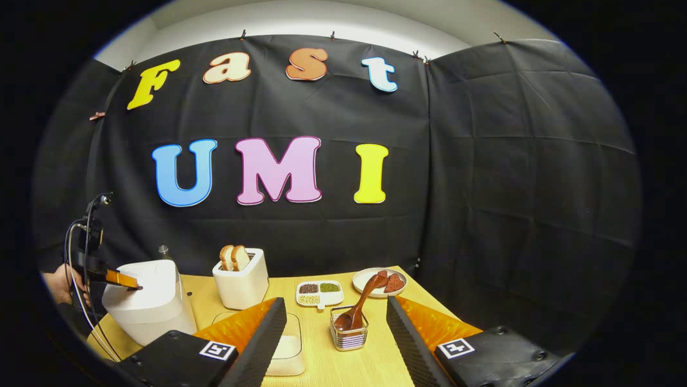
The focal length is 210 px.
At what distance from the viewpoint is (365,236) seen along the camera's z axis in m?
0.949

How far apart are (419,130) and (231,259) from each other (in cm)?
110.3

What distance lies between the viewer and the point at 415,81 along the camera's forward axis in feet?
3.455

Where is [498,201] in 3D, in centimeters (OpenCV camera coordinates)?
(69.4, 2.6, 72.7)

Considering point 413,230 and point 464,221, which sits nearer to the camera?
point 464,221

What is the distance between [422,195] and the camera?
105.0 centimetres

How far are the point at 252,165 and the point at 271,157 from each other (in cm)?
8.7

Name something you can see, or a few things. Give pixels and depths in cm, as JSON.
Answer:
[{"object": "holder", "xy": [349, 336], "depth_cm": 33.9}]

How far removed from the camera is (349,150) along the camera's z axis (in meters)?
0.906

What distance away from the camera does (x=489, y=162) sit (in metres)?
0.776

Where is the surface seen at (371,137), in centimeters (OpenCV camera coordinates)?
(13.5, -30.0, 94.3)

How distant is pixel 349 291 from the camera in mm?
646

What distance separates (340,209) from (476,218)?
2.124 ft

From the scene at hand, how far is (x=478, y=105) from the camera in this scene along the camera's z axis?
80.3 cm

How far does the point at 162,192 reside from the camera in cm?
62.4

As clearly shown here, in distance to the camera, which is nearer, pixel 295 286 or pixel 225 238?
pixel 295 286

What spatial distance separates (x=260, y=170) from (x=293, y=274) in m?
0.541

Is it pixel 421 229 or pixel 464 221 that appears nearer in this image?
pixel 464 221
